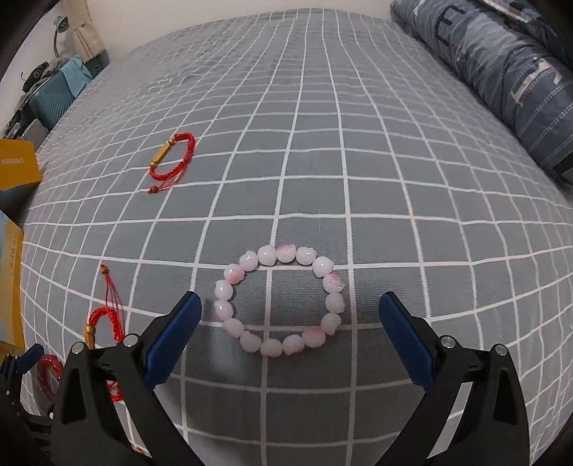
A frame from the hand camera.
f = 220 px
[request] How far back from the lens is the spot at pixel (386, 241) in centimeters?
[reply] roughly 13.8 cm
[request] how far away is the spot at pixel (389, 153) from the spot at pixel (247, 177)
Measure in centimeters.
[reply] roughly 13.2 cm
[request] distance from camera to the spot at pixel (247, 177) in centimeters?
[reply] roughly 17.2 cm
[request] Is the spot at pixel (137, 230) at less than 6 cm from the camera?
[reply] no
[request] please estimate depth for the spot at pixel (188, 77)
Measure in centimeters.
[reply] roughly 34.2 cm
